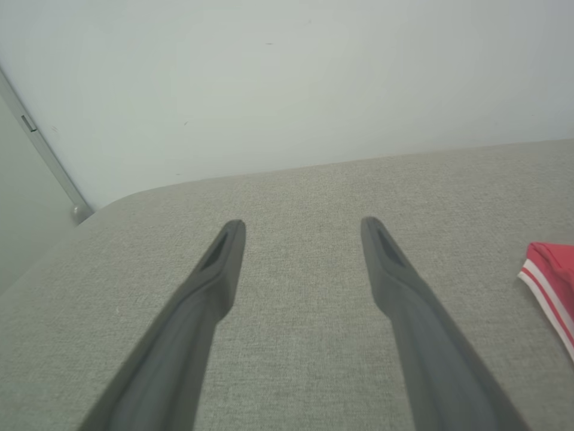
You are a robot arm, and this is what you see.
The range from the camera to the surface at [531, 264] is 180 millimetres.
Comparing the surface at [268, 275] and the surface at [561, 296], the more distant object is the surface at [268, 275].
The z-distance from the camera to the surface at [2, 324] is 290 millimetres.
The estimated depth of the surface at [289, 66] from the camera is 525 millimetres.
Of the surface at [511, 324] and the surface at [318, 108], the camera is farther from the surface at [318, 108].
